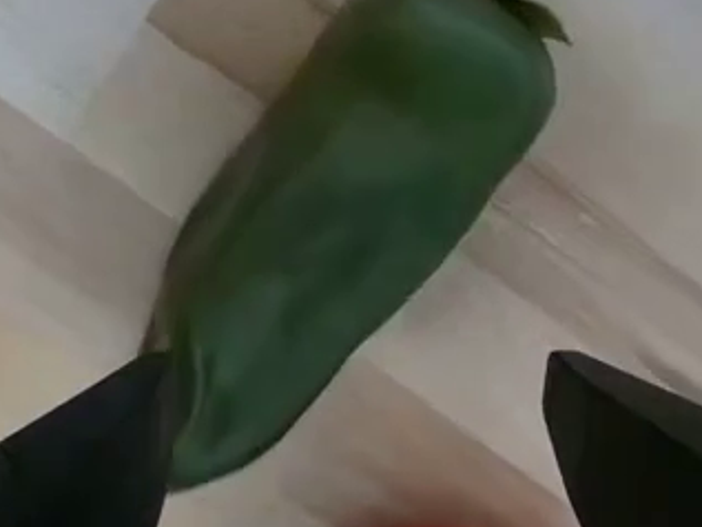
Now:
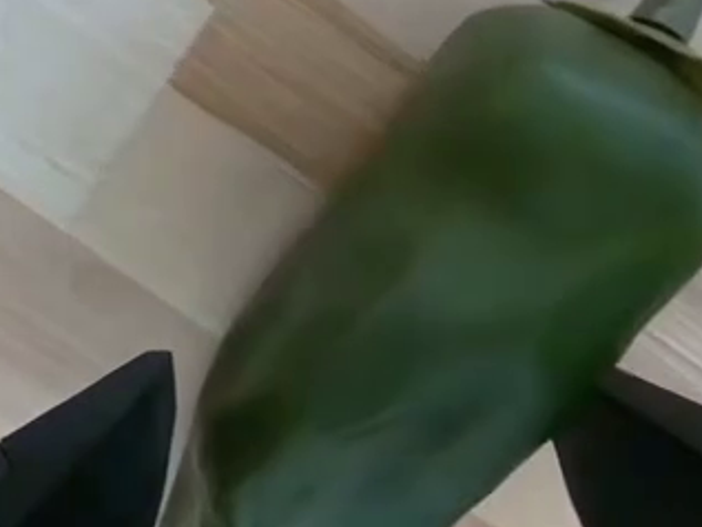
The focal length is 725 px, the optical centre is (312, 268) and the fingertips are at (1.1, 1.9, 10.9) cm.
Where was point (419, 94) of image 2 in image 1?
[327, 21]
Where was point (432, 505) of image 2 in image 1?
[338, 327]
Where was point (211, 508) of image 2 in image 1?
[172, 337]
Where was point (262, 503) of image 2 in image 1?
[210, 333]
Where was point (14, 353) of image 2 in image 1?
[20, 242]
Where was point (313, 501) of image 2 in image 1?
[248, 330]
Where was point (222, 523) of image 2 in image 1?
[181, 350]
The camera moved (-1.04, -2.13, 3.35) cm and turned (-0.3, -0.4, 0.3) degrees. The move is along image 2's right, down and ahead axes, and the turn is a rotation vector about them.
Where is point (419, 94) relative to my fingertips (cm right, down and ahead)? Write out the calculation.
Match in image 1: (327, 21)
Lens distortion: small
With the camera's turn undone = (327, 21) rotated by (0.3, 0.4, -0.3) degrees = (331, 17)
Parallax in x = 331 - 419 = -88 px
Pixels from centre = 331 - 312 = 19 px
Depth = (focal length * move right - pixels from centre * move ahead) / parallax = (725 * (-1.04) - 19 * 3.35) / (-88) = (-754 - 63.65) / (-88) = -817.65 / (-88) = 9.3 cm
Right of the camera = (x - centre x) * depth / focal length = (419 - 312) * 9.3 / 725 = 1.4 cm
Down from the camera = (y - centre y) * depth / focal length = (94 - 268) * 9.3 / 725 = -2.2 cm
From the fingertips = (right, down, depth) - fingertips = (1.4, -2.2, 9.3) - (1.1, 1.9, 10.9) = (0.3, -4.1, -1.6) cm
Between the fingers? no
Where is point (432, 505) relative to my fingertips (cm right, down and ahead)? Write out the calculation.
Match in image 1: (338, 327)
Lens distortion: small
With the camera's turn undone = (338, 327) rotated by (0.3, 0.4, -0.3) degrees = (343, 323)
Parallax in y = 323 - 505 = -182 px
Pixels from centre = 323 - 268 = 55 px
Depth = (focal length * move down - pixels from centre * move ahead) / parallax = (725 * (-2.13) - 55 * 3.35) / (-182) = (-1544.25 - 184.25) / (-182) = -1728.5 / (-182) = 9.5 cm
Right of the camera = (x - centre x) * depth / focal length = (432 - 312) * 9.5 / 725 = 1.6 cm
Down from the camera = (y - centre y) * depth / focal length = (505 - 268) * 9.5 / 725 = 3.1 cm
From the fingertips = (right, down, depth) - fingertips = (1.6, 3.1, 9.5) - (1.1, 1.9, 10.9) = (0.5, 1.2, -1.4) cm
Between the fingers? yes
